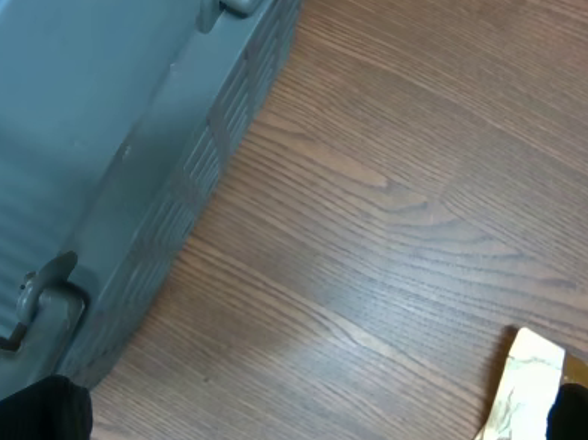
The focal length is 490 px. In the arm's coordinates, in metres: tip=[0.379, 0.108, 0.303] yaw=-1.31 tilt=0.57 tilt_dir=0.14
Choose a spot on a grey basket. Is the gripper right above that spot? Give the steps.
Grey basket: pixel (52, 85)
Where the gripper would land: (283, 313)
Offset right in the picture ≈ -0.193 m
Offset up in the picture ≈ 0.184 m
Picture right, in the arm's axes = (cos(yaw), sin(yaw)) = (cos(-1.31), sin(-1.31)) = (0.258, -0.966)
Picture up, in the arm's axes = (-sin(yaw), cos(yaw)) = (0.966, 0.258)
Move = offset right * picture right + offset up * picture up = -0.193 * (0.258, -0.966) + 0.184 * (0.966, 0.258) = (0.128, 0.234) m
New position = tip + move = (0.379, 0.108) + (0.128, 0.234) = (0.507, 0.342) m
Length of the move = sqrt(0.128^2 + 0.234^2) = 0.267 m
Lined up (within 0.02 m)? 0.267 >= 0.02, so no
